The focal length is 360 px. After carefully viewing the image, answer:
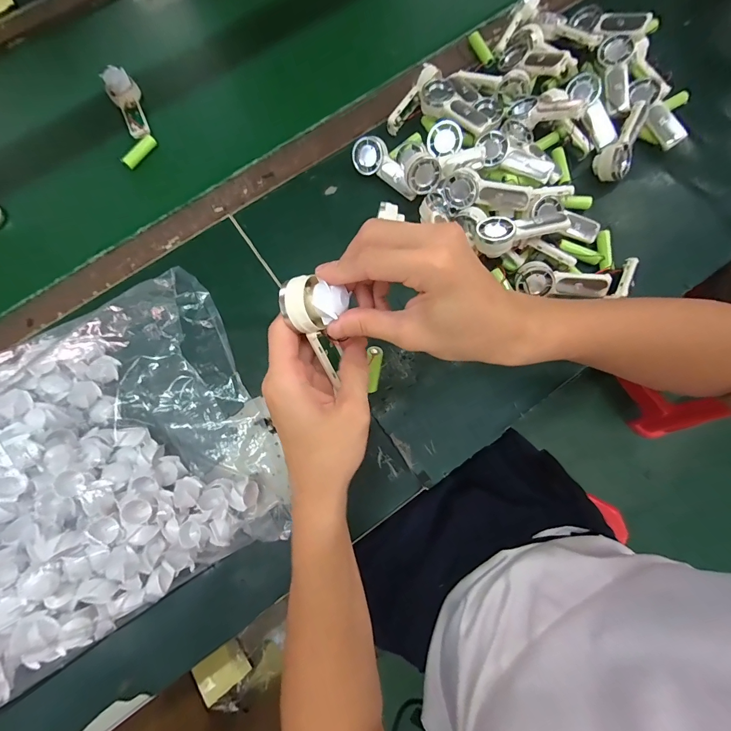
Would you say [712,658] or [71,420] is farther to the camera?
[71,420]

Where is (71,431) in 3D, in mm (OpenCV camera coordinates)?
(-290, 65, 356)

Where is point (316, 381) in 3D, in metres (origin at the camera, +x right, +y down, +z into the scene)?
(-0.037, 0.012, 0.274)

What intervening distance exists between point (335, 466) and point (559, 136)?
1.596 ft

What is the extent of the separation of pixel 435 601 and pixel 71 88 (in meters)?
0.91

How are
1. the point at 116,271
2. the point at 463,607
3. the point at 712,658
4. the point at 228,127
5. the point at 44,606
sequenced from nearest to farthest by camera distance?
the point at 712,658
the point at 44,606
the point at 463,607
the point at 116,271
the point at 228,127

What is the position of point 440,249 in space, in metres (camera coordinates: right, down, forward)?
(0.041, -0.064, 0.198)

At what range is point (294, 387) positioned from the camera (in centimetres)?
22.9

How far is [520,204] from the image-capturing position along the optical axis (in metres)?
0.40

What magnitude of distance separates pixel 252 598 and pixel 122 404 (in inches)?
9.37

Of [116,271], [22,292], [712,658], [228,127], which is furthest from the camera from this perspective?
[228,127]

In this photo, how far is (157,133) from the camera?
64.3cm

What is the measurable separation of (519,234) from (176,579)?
1.568 ft

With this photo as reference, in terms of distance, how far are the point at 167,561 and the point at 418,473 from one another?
0.26 metres

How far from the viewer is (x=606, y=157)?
0.42 metres

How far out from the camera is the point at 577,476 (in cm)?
92.5

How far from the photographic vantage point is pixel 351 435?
0.776 ft

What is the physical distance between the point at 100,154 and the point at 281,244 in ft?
1.36

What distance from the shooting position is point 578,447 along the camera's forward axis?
0.92m

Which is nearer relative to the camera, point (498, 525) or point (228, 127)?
point (498, 525)

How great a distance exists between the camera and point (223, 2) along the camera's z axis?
1.960 feet

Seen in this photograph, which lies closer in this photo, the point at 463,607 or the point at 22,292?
the point at 463,607

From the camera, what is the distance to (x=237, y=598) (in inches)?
13.90
